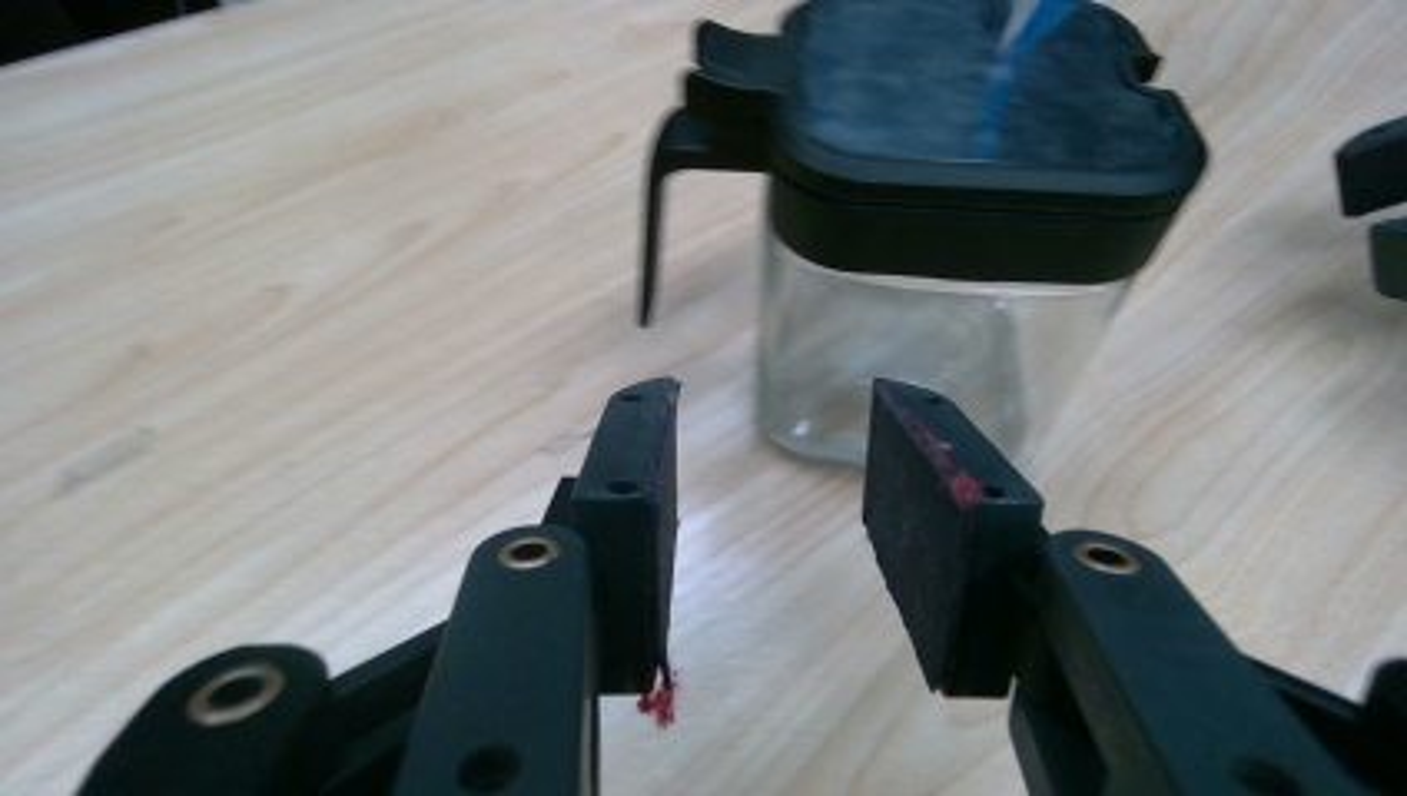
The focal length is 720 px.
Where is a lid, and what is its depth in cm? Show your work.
Location: (960, 131)
Endpoints: (652, 167), (1191, 121)
Size in pixels = √((1191 - 652)² + (167 - 121)²) = 541 px
True size ≈ 10.2 cm
Distance = focal length × true size / size in pixels = 720 × 10.2 / 541 = 13.6 cm
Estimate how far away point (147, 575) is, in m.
0.17
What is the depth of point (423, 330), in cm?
21.9
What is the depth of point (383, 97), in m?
0.31
